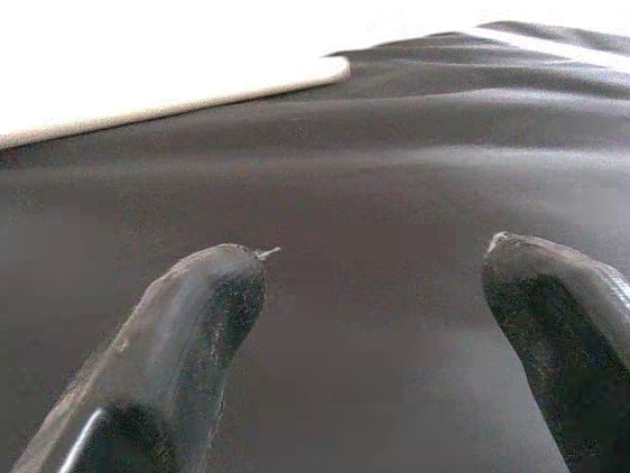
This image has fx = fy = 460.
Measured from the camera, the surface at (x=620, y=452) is 0.06 m away.
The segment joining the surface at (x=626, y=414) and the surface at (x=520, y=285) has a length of 0.03 m.
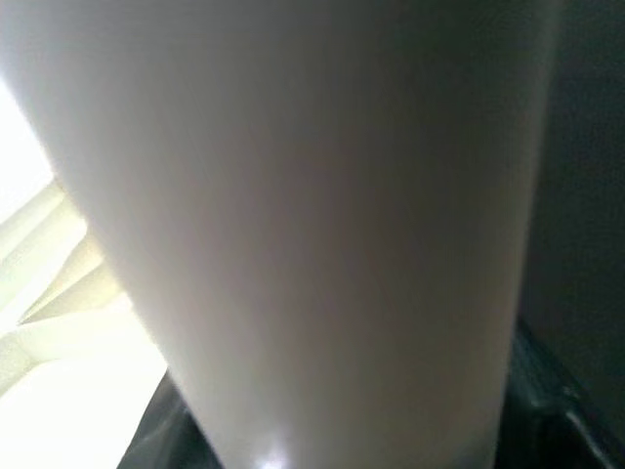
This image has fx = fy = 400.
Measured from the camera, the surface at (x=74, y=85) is 0.03 m away.
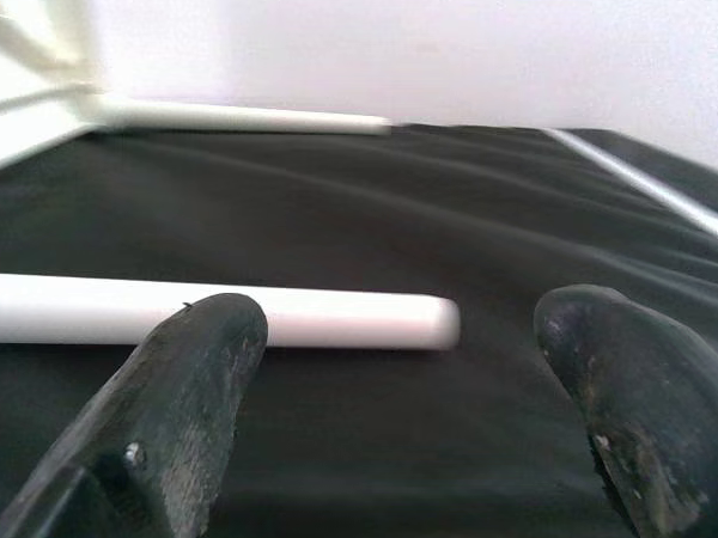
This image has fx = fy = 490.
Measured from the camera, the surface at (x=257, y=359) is 0.10 m away.
